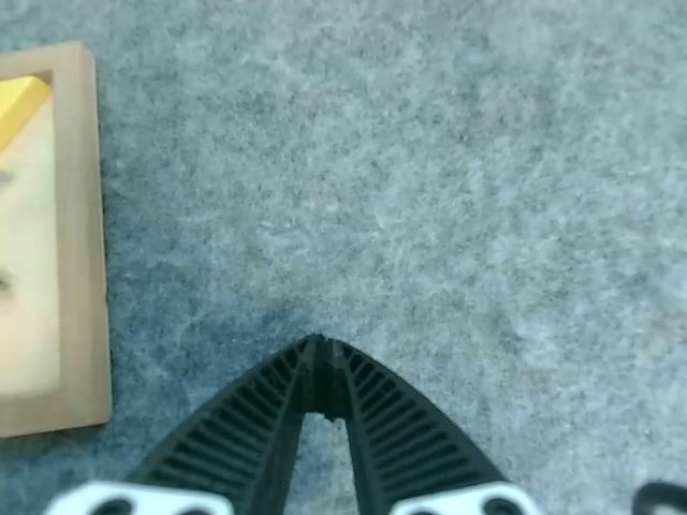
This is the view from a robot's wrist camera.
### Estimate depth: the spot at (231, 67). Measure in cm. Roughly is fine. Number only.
16

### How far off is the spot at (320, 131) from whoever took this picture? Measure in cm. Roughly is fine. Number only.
15

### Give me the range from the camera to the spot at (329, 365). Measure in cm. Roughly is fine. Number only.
12

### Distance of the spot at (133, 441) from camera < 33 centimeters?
Yep

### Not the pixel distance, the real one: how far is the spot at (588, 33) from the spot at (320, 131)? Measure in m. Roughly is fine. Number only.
0.09

